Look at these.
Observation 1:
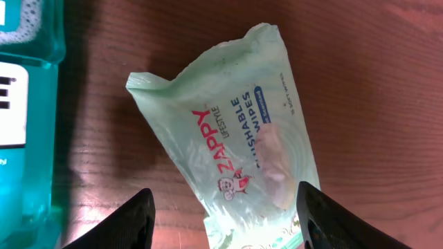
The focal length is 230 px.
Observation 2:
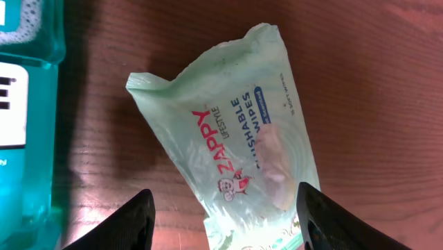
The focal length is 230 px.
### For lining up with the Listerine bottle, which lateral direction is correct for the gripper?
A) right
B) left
B

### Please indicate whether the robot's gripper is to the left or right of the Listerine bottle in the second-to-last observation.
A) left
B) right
B

